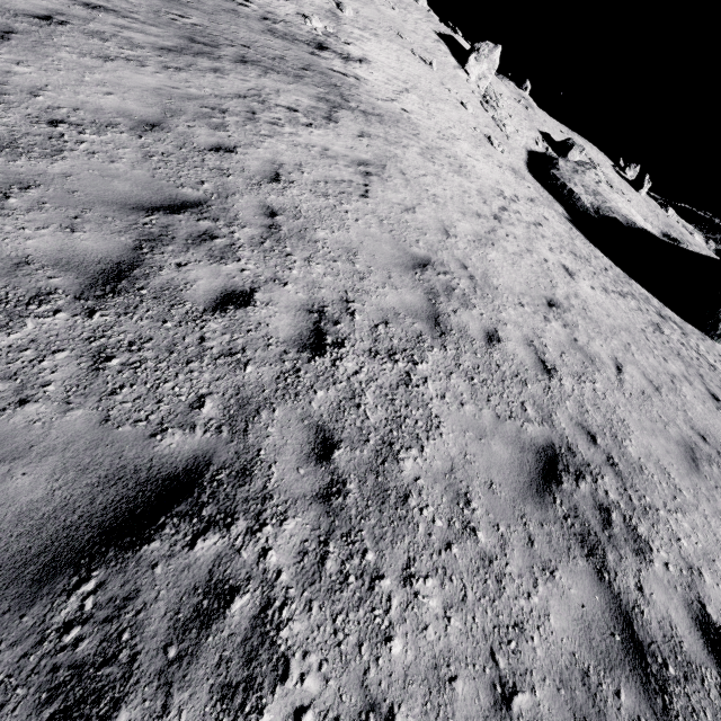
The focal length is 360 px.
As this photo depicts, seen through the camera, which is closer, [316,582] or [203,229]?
[316,582]

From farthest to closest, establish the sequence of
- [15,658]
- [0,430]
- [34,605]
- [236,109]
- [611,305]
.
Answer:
[611,305] > [236,109] > [0,430] > [34,605] > [15,658]

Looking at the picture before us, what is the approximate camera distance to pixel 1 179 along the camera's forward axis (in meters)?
4.02

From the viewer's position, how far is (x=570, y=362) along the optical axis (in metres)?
6.82

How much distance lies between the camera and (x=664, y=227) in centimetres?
5125

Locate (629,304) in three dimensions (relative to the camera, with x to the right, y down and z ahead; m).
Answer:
(11.52, -2.39, 15.46)

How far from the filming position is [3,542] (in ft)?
6.52

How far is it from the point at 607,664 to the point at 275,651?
8.57ft

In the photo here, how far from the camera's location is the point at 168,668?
1861 mm

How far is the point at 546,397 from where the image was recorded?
5.44 m

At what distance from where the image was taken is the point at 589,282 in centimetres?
1358

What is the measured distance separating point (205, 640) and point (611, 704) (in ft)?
9.45

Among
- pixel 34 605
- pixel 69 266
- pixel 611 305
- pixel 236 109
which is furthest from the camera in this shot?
pixel 611 305

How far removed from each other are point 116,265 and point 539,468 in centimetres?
515

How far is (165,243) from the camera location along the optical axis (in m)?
4.28

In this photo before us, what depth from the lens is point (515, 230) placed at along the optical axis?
1258 centimetres

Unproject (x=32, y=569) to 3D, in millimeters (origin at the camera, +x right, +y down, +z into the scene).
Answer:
(-1775, 1129, 1948)

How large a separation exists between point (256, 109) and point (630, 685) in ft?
35.6

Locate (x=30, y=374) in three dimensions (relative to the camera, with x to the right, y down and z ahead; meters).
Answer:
(-2.48, 0.11, 2.71)

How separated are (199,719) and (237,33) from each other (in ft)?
54.4

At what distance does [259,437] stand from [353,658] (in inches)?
64.5

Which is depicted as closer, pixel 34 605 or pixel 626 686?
pixel 34 605

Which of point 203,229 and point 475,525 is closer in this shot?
point 475,525
